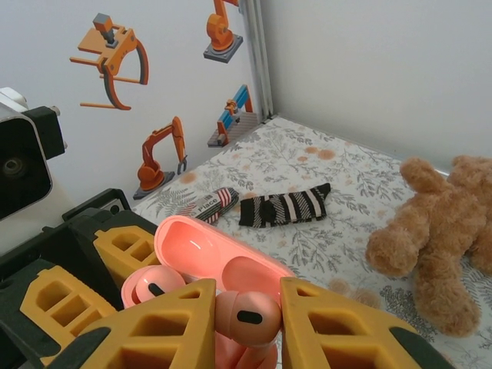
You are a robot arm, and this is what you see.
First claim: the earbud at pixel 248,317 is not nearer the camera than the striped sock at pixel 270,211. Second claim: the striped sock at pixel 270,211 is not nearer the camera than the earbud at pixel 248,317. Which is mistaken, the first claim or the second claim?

the first claim

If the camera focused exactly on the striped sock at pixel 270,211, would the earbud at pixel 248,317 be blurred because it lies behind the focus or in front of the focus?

in front of the focus

